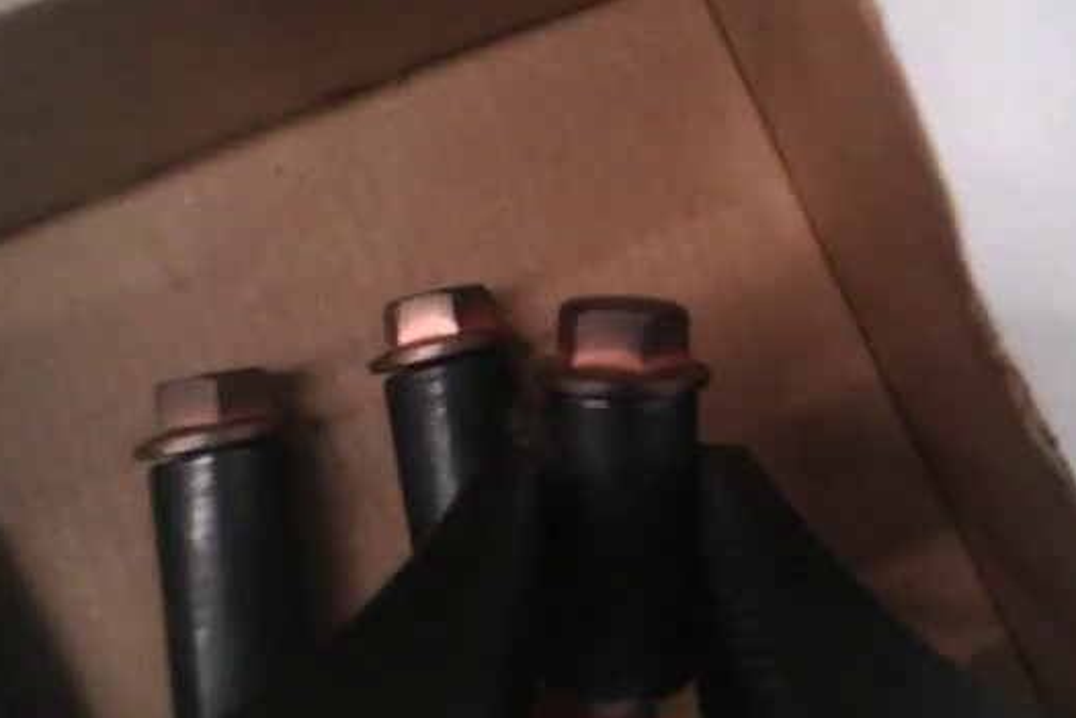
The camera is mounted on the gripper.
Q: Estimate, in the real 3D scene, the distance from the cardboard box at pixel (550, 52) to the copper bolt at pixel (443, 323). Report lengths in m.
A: 0.051
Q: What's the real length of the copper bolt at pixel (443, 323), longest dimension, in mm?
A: 15
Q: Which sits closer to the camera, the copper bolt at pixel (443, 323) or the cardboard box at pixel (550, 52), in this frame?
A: copper bolt
